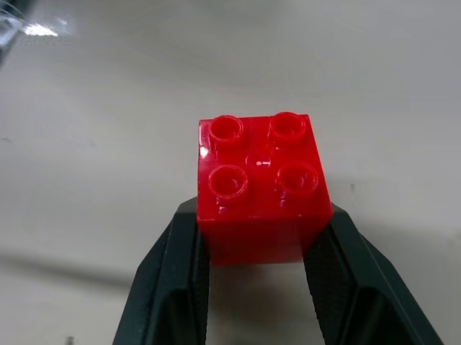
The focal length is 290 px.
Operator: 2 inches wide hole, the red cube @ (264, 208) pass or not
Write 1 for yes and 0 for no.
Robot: 1
